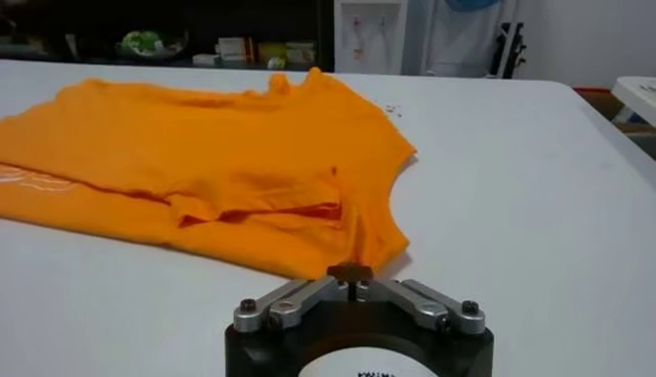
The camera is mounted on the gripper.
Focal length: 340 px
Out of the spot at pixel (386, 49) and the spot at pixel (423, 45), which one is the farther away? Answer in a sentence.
The spot at pixel (423, 45) lies farther out.

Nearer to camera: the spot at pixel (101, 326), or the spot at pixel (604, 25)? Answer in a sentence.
The spot at pixel (101, 326) is in front.

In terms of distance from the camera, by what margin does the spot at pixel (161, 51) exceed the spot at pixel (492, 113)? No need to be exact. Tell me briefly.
1.3 meters more distance.

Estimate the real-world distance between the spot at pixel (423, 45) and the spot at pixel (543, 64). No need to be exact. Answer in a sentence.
I'd say 0.6 meters.

